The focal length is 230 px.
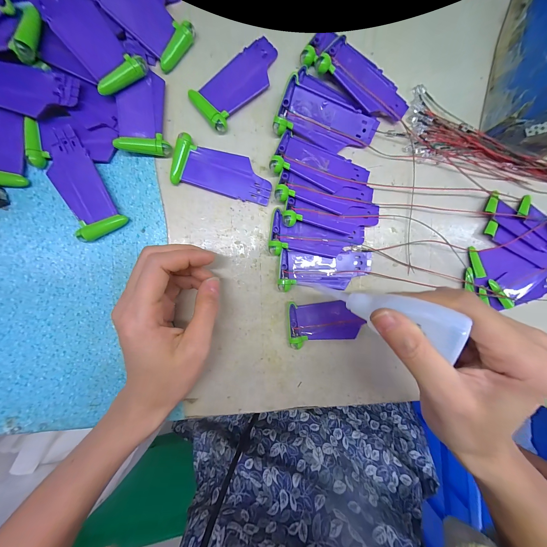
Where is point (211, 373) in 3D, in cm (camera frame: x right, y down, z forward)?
(-6.0, 9.6, 22.2)

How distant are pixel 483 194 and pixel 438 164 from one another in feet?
0.172

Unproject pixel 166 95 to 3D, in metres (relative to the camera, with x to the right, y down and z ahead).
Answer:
(-0.096, -0.160, 0.207)

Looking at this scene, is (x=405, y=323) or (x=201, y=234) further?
(x=201, y=234)

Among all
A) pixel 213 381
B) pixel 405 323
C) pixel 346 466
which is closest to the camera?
pixel 405 323

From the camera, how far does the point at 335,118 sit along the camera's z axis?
20.8cm

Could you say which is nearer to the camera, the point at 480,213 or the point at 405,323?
the point at 405,323

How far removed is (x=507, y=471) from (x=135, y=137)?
1.187 ft

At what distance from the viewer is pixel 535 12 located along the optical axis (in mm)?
196

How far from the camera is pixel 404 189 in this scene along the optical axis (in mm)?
225

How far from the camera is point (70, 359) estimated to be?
0.212m

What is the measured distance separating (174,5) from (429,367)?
344 millimetres

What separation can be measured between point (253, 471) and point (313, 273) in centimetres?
23.2

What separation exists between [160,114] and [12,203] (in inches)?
5.98

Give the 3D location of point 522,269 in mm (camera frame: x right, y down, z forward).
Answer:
(250, -4, 232)

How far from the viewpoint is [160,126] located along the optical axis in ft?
0.677

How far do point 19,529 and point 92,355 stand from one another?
12.0 centimetres

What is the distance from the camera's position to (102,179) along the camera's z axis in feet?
0.676

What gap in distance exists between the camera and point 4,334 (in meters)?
0.209

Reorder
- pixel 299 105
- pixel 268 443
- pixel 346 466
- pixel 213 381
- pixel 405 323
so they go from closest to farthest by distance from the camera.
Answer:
pixel 405 323 < pixel 299 105 < pixel 213 381 < pixel 346 466 < pixel 268 443

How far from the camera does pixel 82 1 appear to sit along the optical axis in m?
0.184

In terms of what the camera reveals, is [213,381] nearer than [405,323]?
No

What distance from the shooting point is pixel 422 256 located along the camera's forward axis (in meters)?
0.232
